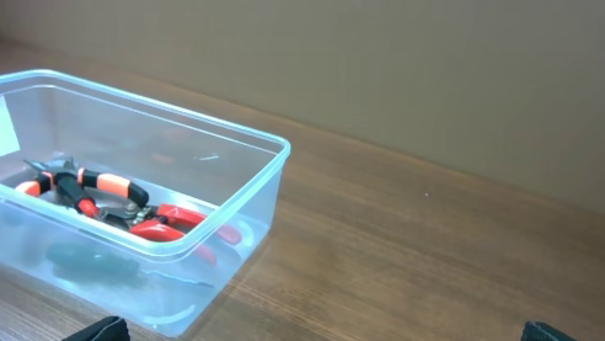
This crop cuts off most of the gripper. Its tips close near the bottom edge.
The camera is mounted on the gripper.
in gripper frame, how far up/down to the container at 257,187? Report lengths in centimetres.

The gripper should go 5.4 cm down.

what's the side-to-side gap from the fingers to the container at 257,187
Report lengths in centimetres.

My estimate is 5.3 cm left.

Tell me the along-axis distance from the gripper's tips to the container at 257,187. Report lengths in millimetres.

The container at 257,187: 211 mm.

